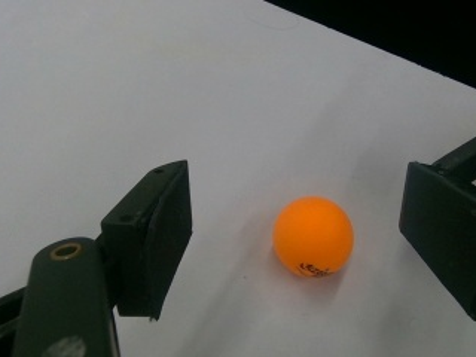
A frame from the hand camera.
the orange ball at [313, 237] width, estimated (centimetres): 3.7
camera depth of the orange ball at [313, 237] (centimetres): 14.6
